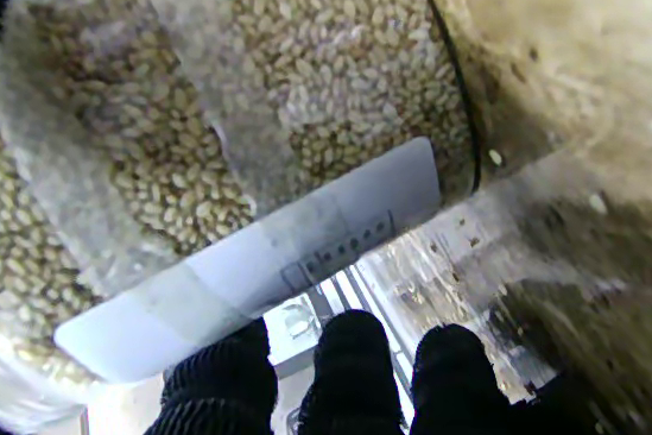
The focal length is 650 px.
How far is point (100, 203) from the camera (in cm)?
8.5
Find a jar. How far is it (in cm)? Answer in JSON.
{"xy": [225, 112], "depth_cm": 8.8}
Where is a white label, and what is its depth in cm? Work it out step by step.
Position in the image: (134, 334)
Opposite edges: (82, 363), (436, 175)
Span in the image = √((436 − 82)² + (363 − 175)²) = 401 px
Actual span ≈ 5.9 cm
Distance from the camera = focal length × actual span / span in the image = 650 × 5.9 / 401 = 9.6 cm
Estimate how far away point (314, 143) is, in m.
0.092
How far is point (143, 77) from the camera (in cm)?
8.6
